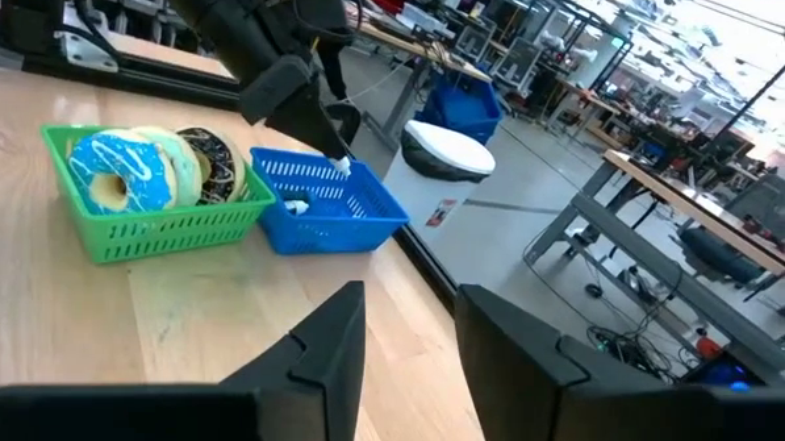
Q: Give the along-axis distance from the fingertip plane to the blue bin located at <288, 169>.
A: 0.363 m ahead.
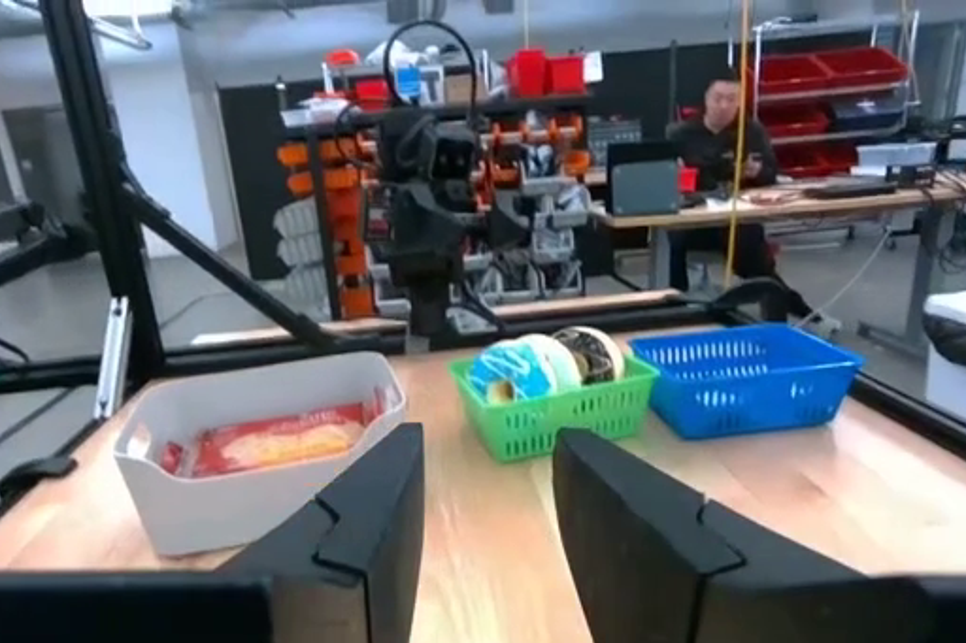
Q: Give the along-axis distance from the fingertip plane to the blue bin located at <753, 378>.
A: 0.332 m ahead.
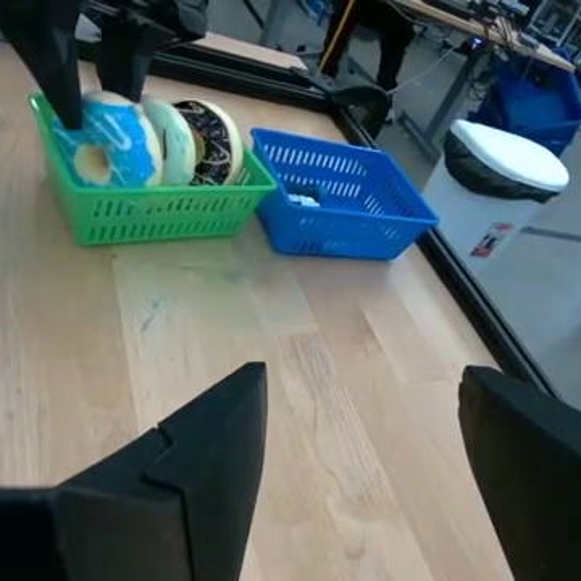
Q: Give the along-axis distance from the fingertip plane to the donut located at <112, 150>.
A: 0.246 m ahead.
